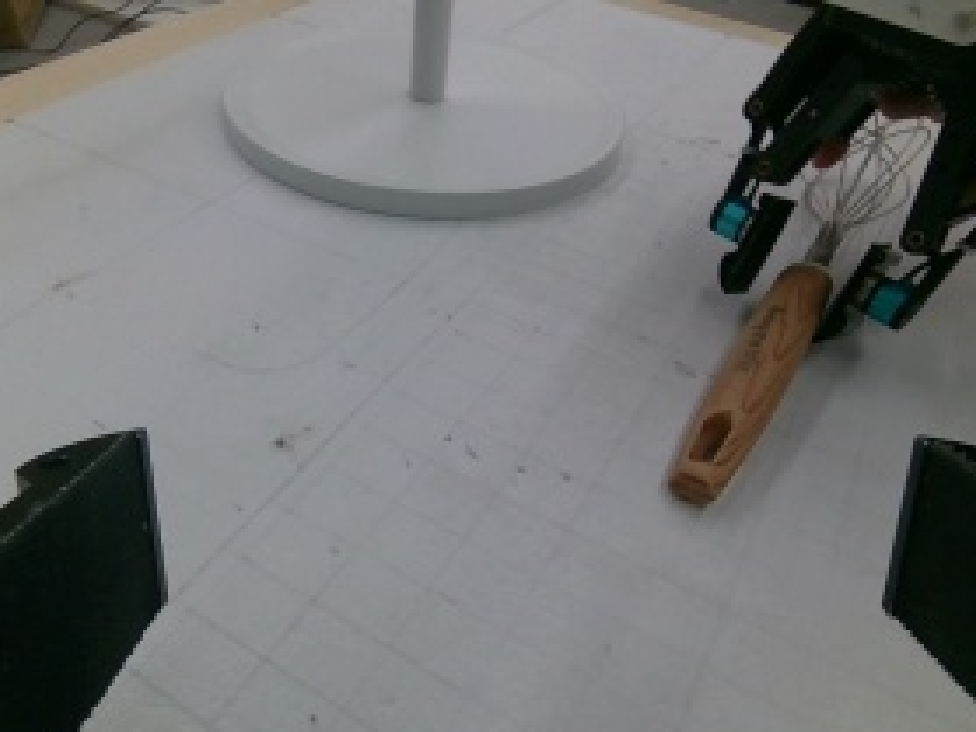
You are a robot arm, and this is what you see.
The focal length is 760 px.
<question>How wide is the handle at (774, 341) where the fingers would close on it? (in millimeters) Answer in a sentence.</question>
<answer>Measured across, the handle at (774, 341) comes to 21 millimeters.</answer>
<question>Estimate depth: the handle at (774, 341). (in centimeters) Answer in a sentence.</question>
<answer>From where the picture was taken, the handle at (774, 341) is about 26.2 centimeters away.</answer>
